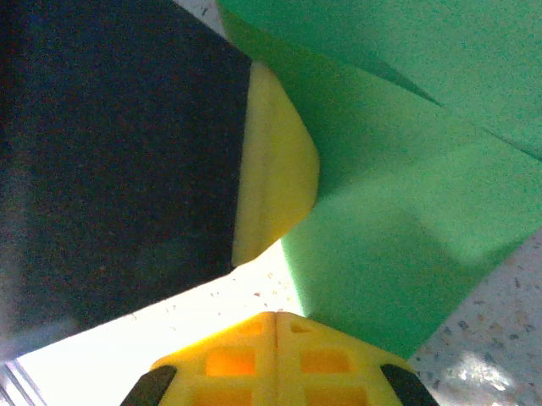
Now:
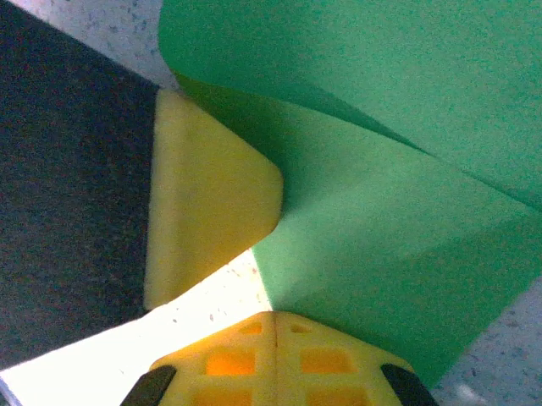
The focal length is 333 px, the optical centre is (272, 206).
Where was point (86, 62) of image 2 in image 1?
moved
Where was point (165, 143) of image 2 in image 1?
moved
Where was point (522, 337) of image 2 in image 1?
out of view
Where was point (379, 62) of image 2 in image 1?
out of view
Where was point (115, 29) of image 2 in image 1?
out of view
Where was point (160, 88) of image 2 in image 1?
moved
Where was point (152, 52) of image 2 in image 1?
out of view
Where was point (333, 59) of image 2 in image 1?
out of view
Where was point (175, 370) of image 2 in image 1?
on the gripper
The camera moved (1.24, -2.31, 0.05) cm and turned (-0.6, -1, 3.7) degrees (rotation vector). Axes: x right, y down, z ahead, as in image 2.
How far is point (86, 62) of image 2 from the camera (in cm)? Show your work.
In image 1: it moved, so can't triangulate
Depth ~ 4.5 cm
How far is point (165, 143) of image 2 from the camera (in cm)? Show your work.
In image 1: it moved, so can't triangulate
Depth ~ 5.0 cm
